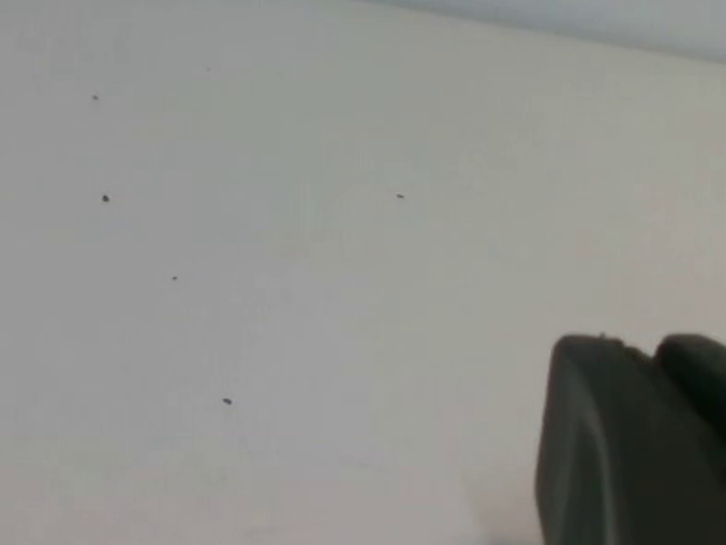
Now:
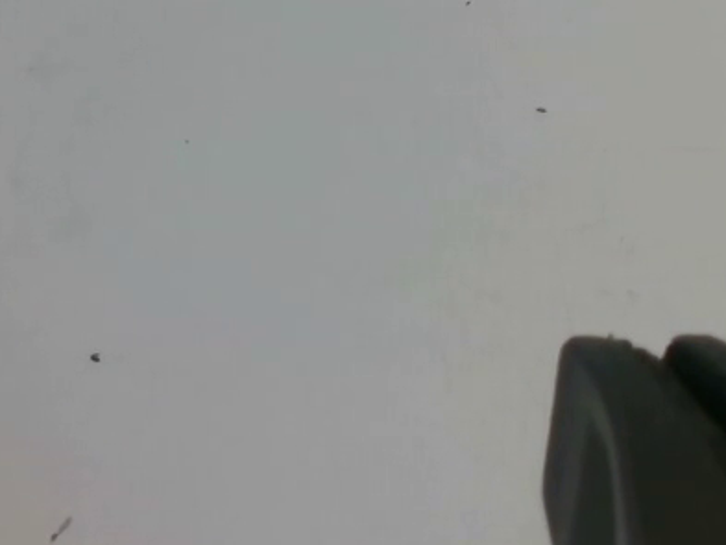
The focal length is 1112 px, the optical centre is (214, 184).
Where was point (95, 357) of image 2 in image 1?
out of view
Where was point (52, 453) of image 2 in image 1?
out of view
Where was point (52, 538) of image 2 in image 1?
out of view
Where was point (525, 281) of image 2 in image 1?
out of view
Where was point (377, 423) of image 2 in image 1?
out of view
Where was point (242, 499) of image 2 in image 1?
out of view
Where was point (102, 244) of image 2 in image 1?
out of view
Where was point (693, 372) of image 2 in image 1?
on the gripper
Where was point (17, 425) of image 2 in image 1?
out of view
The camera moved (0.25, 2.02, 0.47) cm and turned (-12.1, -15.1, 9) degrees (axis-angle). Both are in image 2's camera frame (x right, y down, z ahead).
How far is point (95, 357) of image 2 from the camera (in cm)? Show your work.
In image 1: out of view, so can't triangulate
Depth by eye: about 27.0 cm
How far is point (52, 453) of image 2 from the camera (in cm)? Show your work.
In image 1: out of view, so can't triangulate
Depth by eye: about 25.4 cm
